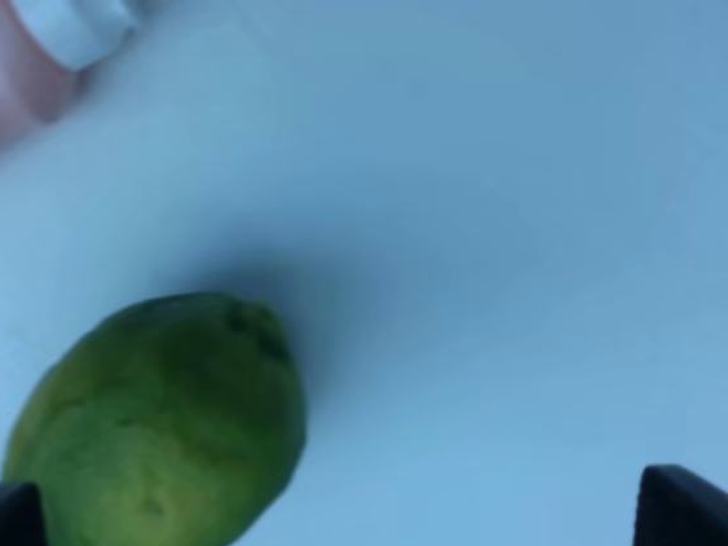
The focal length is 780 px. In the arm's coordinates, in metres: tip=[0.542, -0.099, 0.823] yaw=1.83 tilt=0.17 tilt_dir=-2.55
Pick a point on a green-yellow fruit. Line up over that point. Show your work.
Green-yellow fruit: pixel (157, 440)
Where the gripper would land: (347, 341)
Offset right in the image: about -0.036 m
Offset up in the image: about 0.000 m
Image right, in the arm's axes = (cos(yaw), sin(yaw)) = (cos(1.83), sin(1.83)) = (-0.256, 0.967)
Image up, in the arm's axes = (-sin(yaw), cos(yaw)) = (-0.967, -0.256)
Move = offset right * image right + offset up * image up = -0.036 * (-0.256, 0.967) + 0.000 * (-0.967, -0.256) = (0.009, -0.035) m
Target = tip + move = (0.542, -0.099) + (0.009, -0.035) = (0.551, -0.134) m
Length of the move = sqrt(0.009^2 + (-0.035)^2) = 0.036 m
Lined up to begin with (within 0.02 m)? 0.036 >= 0.02, so no
